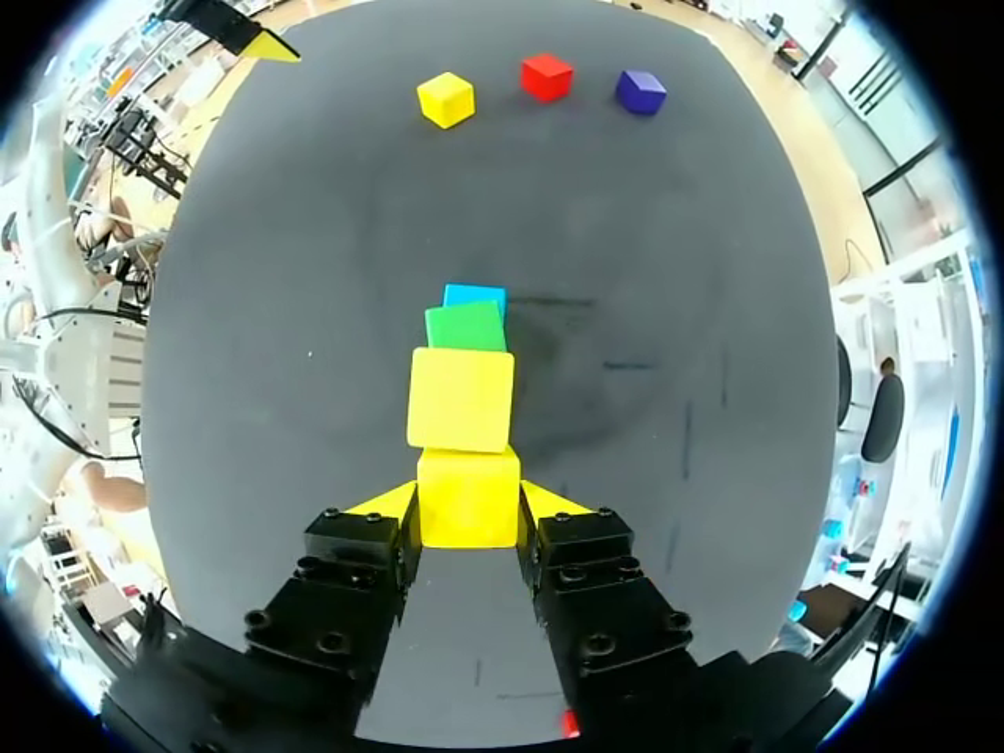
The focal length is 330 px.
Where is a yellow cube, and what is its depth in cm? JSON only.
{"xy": [461, 388], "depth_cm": 9.7}
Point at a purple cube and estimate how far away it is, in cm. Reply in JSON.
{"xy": [636, 102], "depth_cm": 19.0}
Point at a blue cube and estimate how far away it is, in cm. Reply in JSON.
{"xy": [458, 294], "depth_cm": 16.0}
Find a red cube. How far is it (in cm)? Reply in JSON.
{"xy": [542, 85], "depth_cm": 18.8}
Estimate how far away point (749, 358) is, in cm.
17.8
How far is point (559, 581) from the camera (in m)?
0.063
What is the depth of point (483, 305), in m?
0.131
